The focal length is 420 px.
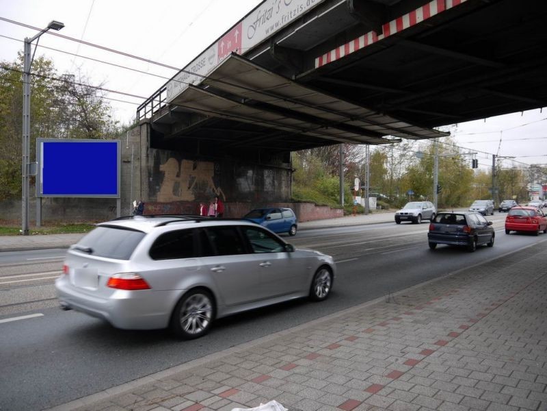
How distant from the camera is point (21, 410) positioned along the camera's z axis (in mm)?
3445

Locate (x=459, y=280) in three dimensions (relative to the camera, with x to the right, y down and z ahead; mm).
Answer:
(4080, 1645, 9195)

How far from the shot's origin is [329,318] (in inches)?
239

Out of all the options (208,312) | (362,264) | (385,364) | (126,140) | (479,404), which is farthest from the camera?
(126,140)

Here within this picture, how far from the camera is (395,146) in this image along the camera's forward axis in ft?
165

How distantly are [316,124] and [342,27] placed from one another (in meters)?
8.39

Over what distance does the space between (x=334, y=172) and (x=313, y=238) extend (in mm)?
37899

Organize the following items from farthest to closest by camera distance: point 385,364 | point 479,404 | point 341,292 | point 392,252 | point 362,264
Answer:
point 392,252, point 362,264, point 341,292, point 385,364, point 479,404

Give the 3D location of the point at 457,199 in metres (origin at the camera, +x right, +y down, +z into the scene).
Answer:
(25.63, -0.81, 58.19)

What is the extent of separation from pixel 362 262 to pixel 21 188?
20984 mm

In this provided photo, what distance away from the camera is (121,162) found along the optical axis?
2405 cm

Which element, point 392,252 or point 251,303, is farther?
point 392,252

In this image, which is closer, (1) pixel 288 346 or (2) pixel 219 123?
(1) pixel 288 346

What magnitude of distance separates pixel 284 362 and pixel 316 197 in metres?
37.6

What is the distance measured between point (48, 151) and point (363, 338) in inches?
851

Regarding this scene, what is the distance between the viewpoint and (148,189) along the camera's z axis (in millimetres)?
24094

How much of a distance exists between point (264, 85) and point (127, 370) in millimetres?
10874

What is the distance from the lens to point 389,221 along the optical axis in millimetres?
35688

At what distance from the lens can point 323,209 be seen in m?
37.5

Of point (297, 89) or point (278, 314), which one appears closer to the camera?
point (278, 314)

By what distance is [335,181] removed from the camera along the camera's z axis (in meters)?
45.0

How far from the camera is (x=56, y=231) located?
20.2m

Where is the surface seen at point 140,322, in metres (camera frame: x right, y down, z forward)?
(-1.54, 1.36, 4.85)
